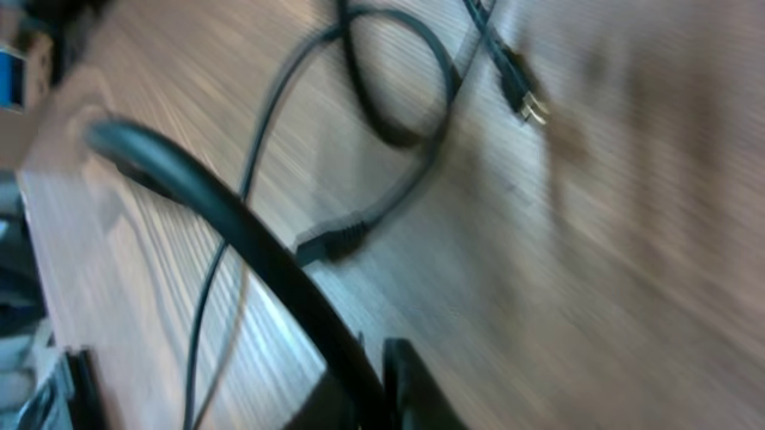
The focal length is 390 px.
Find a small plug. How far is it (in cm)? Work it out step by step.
Position in the image: (332, 244)
Edges: (329, 230), (336, 260)
Apparent size = √((336 − 329)² + (260 − 230)²) = 31 px
Real size ≈ 1.8 cm
Depth = focal length × real size / apparent size = 390 × 1.8 / 31 = 22.6 cm
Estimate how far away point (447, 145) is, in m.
0.189
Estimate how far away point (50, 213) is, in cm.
47.6
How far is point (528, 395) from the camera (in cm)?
15.0
